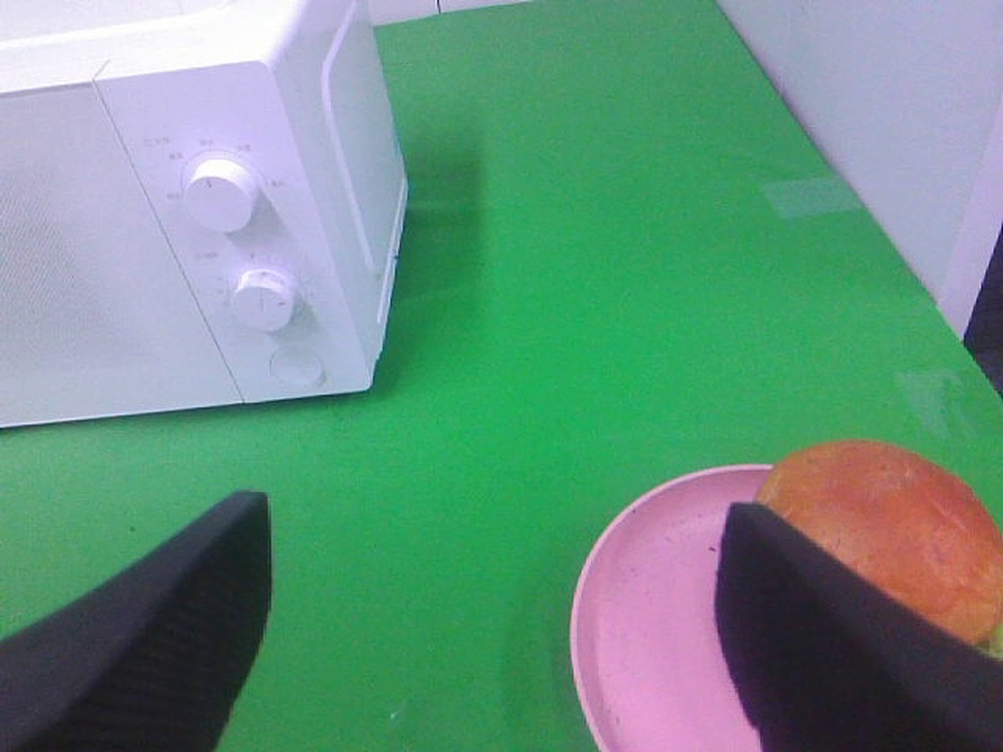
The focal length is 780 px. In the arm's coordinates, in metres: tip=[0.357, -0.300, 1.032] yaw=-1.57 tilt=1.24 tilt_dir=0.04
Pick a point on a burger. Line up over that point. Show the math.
Burger: pixel (889, 525)
Spot straight below the gripper: below the picture
Error right in the picture ≈ 0.131 m
Error up in the picture ≈ 0.108 m
Picture right, in the arm's axes = (cos(yaw), sin(yaw)) = (cos(-1.57), sin(-1.57)) = (0.001, -1.000)
Picture up, in the arm's axes = (-sin(yaw), cos(yaw)) = (1.000, 0.001)
Move = error right × picture right + error up × picture up = 0.131 × (0.001, -1.000) + 0.108 × (1.000, 0.001) = (0.108, -0.131) m
Goal = tip + move = (0.357, -0.300) + (0.108, -0.131) = (0.465, -0.431) m
Length of the move = √(0.108² + (-0.131)²) = 0.170 m
Lined up before moving (within 0.02 m)? 0.170 ≥ 0.02, so no
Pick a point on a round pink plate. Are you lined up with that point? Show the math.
Round pink plate: pixel (659, 619)
Spot straight below the gripper: below the picture
Error right in the picture ≈ 0.053 m
Error up in the picture ≈ 0.141 m
Picture right, in the arm's axes = (cos(yaw), sin(yaw)) = (cos(-1.57), sin(-1.57)) = (0.001, -1.000)
Picture up, in the arm's axes = (-sin(yaw), cos(yaw)) = (1.000, 0.001)
Move = error right × picture right + error up × picture up = 0.053 × (0.001, -1.000) + 0.141 × (1.000, 0.001) = (0.141, -0.053) m
Goal = tip + move = (0.357, -0.300) + (0.141, -0.053) = (0.498, -0.353) m
Length of the move = √(0.141² + (-0.053)²) = 0.151 m
Lined up (within 0.02 m)? 0.151 ≥ 0.02, so no
